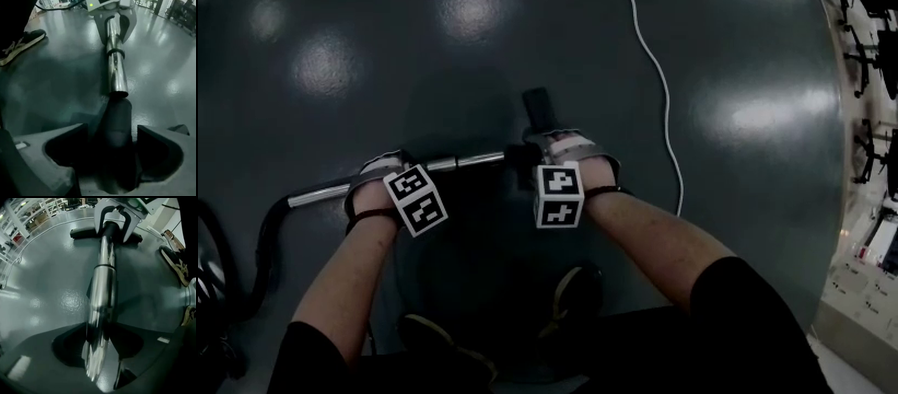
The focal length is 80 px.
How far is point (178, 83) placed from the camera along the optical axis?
144 mm

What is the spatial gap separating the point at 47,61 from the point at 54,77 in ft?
0.279

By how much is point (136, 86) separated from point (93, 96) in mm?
99

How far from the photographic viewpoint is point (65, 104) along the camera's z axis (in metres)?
0.157

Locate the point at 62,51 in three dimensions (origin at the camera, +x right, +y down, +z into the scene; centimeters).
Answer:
(-12.7, -15.0, 22.0)

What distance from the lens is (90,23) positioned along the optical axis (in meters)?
0.302

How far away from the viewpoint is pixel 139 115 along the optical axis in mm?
134

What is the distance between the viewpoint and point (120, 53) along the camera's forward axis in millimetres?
142

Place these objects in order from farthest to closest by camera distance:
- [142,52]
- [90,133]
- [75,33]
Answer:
[75,33], [142,52], [90,133]

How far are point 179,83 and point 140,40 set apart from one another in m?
0.227

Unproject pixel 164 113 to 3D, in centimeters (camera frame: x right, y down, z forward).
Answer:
(14.2, 3.9, 12.6)

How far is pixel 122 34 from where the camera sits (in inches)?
6.55

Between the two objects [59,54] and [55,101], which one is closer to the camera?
[55,101]

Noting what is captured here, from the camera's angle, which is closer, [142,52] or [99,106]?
[99,106]

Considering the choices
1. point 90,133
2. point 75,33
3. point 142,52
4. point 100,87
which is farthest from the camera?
point 75,33

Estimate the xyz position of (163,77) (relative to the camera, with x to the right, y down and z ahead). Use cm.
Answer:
(18.0, -5.4, 15.6)

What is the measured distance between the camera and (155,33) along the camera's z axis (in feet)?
0.849

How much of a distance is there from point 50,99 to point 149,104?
21.9 cm

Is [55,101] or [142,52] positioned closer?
[55,101]

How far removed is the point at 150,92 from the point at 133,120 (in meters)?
0.077

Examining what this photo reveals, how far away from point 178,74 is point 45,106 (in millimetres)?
389

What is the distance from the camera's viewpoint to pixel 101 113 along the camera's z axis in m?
0.144

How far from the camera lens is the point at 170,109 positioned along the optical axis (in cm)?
12.6
